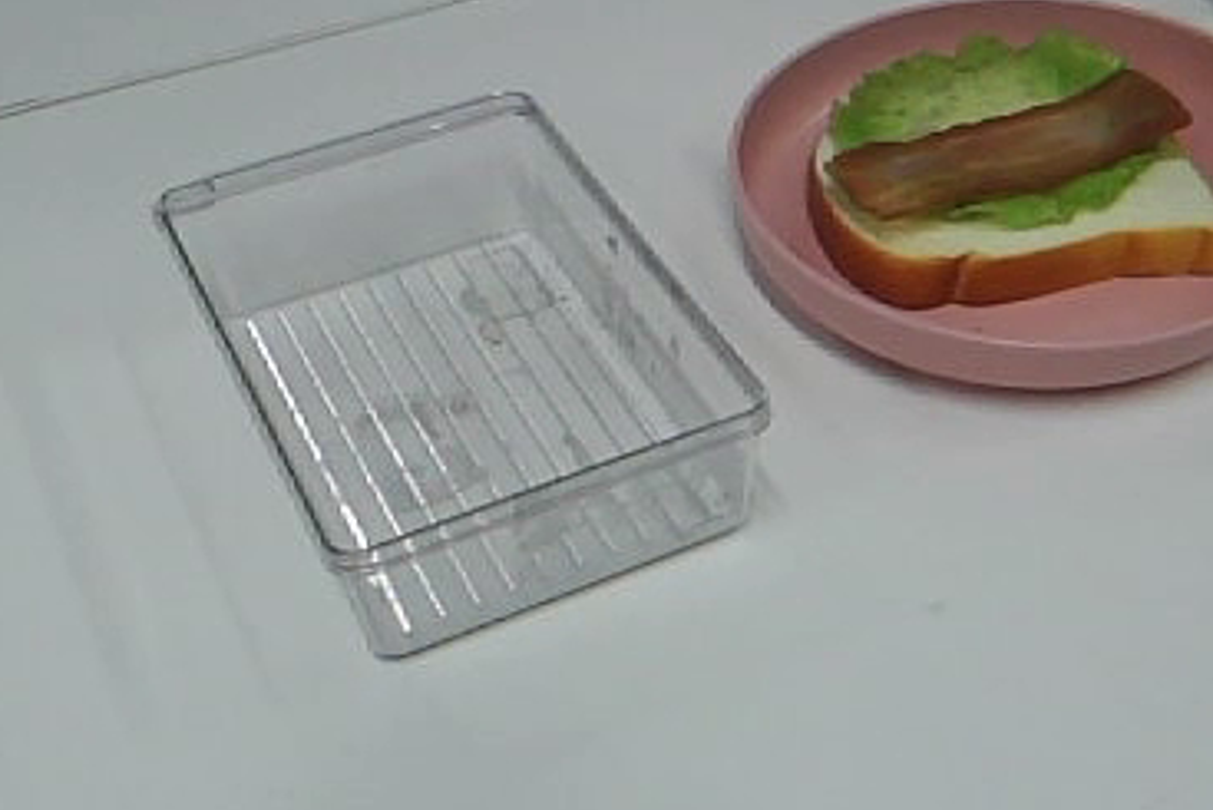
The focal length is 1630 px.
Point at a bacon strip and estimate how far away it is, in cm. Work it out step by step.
Location: (1029, 150)
Edges: (851, 196), (1178, 103)
Size in pixels = √((1178 - 851)² + (196 - 103)²) = 340 px
Real size ≈ 12.6 cm
Distance = focal length × real size / size in pixels = 1630 × 12.6 / 340 = 60.4 cm
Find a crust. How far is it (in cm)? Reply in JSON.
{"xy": [910, 282], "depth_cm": 55.3}
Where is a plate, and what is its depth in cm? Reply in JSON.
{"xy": [1118, 332], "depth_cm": 54.8}
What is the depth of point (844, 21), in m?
0.693
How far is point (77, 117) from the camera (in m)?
0.654
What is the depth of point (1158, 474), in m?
0.512
